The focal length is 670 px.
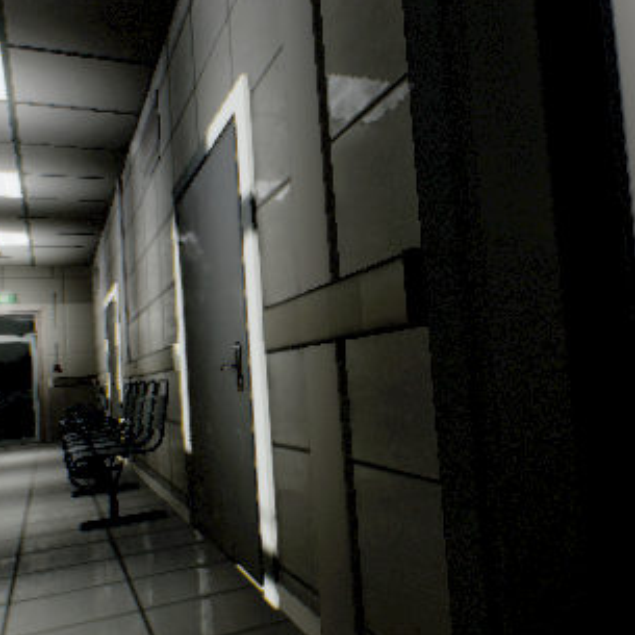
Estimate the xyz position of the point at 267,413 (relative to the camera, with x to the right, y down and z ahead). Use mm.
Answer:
(-188, 392, 2747)

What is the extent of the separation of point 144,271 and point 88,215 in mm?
3716

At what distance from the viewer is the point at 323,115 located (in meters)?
2.07

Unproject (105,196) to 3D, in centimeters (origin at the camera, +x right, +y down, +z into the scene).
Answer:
(-258, -149, 862)

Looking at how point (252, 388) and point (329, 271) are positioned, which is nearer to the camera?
point (329, 271)

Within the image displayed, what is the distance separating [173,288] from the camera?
15.9 feet

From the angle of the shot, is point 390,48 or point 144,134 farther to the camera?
point 144,134

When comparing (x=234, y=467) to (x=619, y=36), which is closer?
(x=619, y=36)

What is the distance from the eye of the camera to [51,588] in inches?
130

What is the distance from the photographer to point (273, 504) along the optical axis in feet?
8.91

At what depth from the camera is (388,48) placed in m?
1.70

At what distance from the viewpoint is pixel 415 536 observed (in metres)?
1.64

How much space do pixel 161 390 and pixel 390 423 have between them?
409 cm

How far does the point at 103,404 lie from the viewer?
10.7 meters

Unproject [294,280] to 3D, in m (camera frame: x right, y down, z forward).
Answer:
(-0.07, -0.13, 2.43)

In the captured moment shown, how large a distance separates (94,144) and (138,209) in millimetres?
854

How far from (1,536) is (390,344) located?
155 inches

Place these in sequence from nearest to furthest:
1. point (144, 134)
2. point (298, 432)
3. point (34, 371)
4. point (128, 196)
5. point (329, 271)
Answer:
point (329, 271) → point (298, 432) → point (144, 134) → point (128, 196) → point (34, 371)

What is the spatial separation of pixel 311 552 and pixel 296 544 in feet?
0.51

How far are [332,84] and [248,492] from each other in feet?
5.94

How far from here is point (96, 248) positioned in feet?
38.9

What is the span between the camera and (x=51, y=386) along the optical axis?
13031 mm

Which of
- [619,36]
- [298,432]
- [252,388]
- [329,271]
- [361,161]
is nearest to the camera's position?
[619,36]
